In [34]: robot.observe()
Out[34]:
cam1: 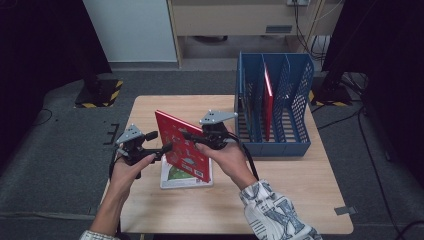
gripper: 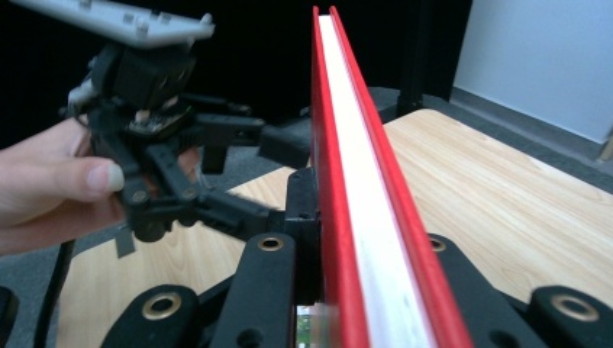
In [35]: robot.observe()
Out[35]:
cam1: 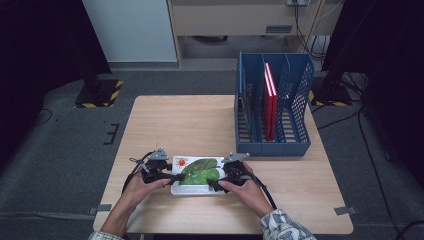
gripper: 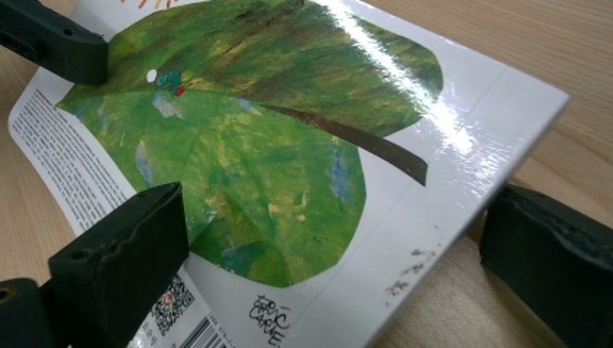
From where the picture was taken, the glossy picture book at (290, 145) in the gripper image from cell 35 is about 3.5 inches away.
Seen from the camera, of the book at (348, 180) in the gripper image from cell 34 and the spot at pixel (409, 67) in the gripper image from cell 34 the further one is the spot at pixel (409, 67) in the gripper image from cell 34.
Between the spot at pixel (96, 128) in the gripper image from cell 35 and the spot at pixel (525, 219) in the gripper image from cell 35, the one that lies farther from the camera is the spot at pixel (96, 128) in the gripper image from cell 35.
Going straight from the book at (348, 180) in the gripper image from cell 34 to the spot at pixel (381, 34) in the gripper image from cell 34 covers 64.4 inches.
